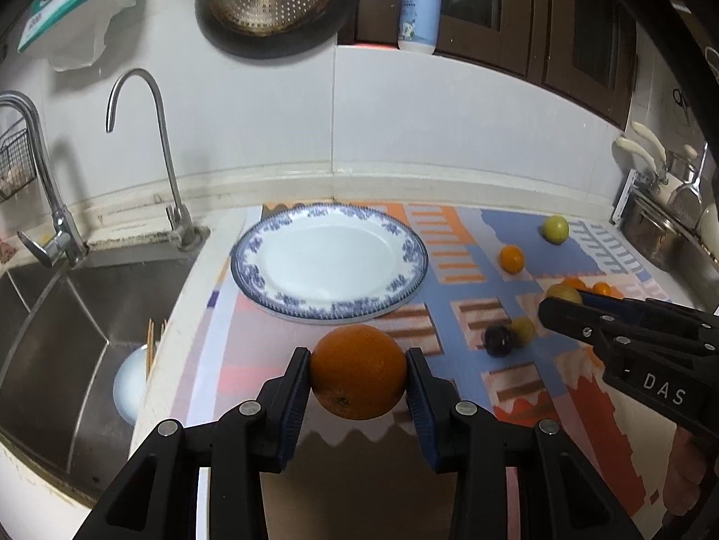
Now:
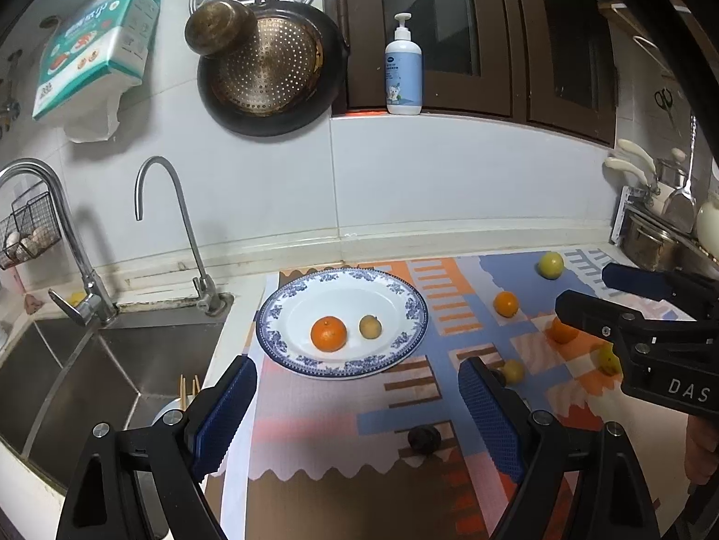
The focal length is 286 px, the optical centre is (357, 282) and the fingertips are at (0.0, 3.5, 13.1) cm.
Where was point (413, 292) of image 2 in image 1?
[411, 234]
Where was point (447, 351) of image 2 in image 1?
[449, 301]
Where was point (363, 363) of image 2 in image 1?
[354, 305]
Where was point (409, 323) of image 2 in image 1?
[407, 266]
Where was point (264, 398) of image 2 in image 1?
[235, 338]
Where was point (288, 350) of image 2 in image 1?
[267, 287]
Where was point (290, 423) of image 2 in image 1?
[263, 366]
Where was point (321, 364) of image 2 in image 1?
[304, 304]
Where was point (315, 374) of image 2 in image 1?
[297, 314]
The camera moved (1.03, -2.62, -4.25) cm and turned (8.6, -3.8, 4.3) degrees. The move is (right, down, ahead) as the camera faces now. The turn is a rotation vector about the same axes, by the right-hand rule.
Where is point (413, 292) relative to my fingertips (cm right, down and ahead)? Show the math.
Match in image 1: (411, 234)
Lens distortion: small
With the camera's turn undone = (411, 234) rotated by (-8.6, 3.8, -4.3) degrees = (428, 272)
Shift in y = 272 - 292 = -20 px
Pixels from centre = 272 - 282 = -10 px
Depth = (focal length * move down - pixels from centre * move ahead) / shift = (286 * (-2.62) - (-10) * (-4.25)) / (-20) = (-749.32 - 42.5) / (-20) = -791.82 / (-20) = 39.6 cm
Right of the camera ≈ 7.9 cm
Down from the camera ≈ 1.5 cm
Offset = (right, down, depth) - fingertips = (7.9, 1.5, 39.6) - (0.0, 3.5, 13.1) = (7.9, -2.0, 26.5) cm
If I closed now, would that point be between the fingertips? no
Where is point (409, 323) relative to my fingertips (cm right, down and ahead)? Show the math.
Match in image 1: (407, 266)
Lens distortion: small
With the camera's turn undone = (407, 266) rotated by (-8.6, 3.8, -4.3) degrees = (427, 305)
Shift in x = 427 - 409 = 18 px
Pixels from centre = 427 - 357 = 70 px
Depth = (focal length * move right - pixels from centre * move ahead) / shift = (286 * 1.03 - 70 * (-4.25)) / 18 = (294.58 - (-297.5)) / 18 = 592.08 / 18 = 32.9 cm
Right of the camera = (x - centre x) * depth / focal length = (409 - 357) * 32.9 / 286 = 6.0 cm
Down from the camera = (y - centre y) * depth / focal length = (323 - 282) * 32.9 / 286 = 4.7 cm
Offset = (right, down, depth) - fingertips = (6.0, 4.7, 32.9) - (0.0, 3.5, 13.1) = (6.0, 1.2, 19.8) cm
If I closed now, would that point be between the fingertips? no
